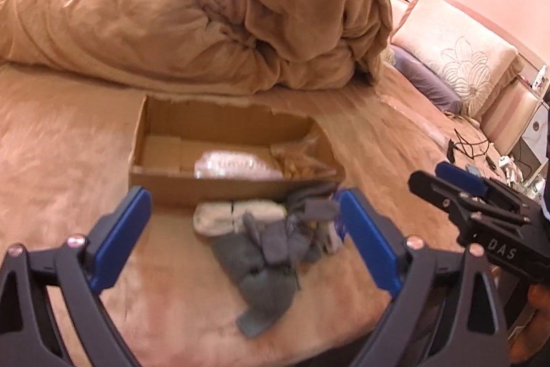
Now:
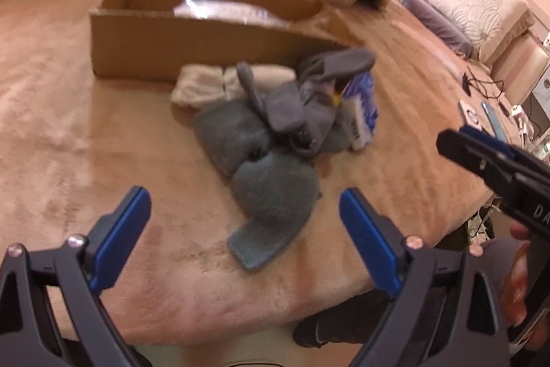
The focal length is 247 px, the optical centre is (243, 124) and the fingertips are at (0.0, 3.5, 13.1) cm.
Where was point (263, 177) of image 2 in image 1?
[259, 286]
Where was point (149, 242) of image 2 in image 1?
[185, 322]
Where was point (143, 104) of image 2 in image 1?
[172, 227]
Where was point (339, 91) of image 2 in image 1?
[315, 221]
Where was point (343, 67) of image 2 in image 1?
[318, 215]
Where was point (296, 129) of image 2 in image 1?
[282, 262]
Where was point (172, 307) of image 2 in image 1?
[199, 360]
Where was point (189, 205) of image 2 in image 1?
[210, 298]
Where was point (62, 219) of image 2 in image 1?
[123, 309]
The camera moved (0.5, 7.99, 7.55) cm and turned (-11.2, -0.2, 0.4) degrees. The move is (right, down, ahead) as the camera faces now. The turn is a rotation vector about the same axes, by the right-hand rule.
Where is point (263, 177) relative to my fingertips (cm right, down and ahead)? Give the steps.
Match in image 1: (259, 286)
Lens distortion: too large to triangulate
Estimated depth ~ 14.9 cm
Right of the camera = (x - centre x) * depth / focal length = (263 - 243) * 14.9 / 247 = 1.2 cm
Down from the camera = (y - centre y) * depth / focal length = (177 - 124) * 14.9 / 247 = 3.2 cm
From the fingertips = (right, down, depth) - fingertips = (1.2, 3.2, 14.9) - (0.0, 3.5, 13.1) = (1.2, -0.3, 1.8) cm
Between the fingers? no
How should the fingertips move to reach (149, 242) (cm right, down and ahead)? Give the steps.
Match in image 1: (185, 322)
Lens distortion: too large to triangulate
Estimated depth ~ 13.4 cm
Right of the camera ~ -5.9 cm
Down from the camera ~ 7.4 cm
From the fingertips = (right, down, depth) - fingertips = (-5.9, 7.4, 13.4) - (0.0, 3.5, 13.1) = (-5.9, 3.9, 0.3) cm
Between the fingers? no
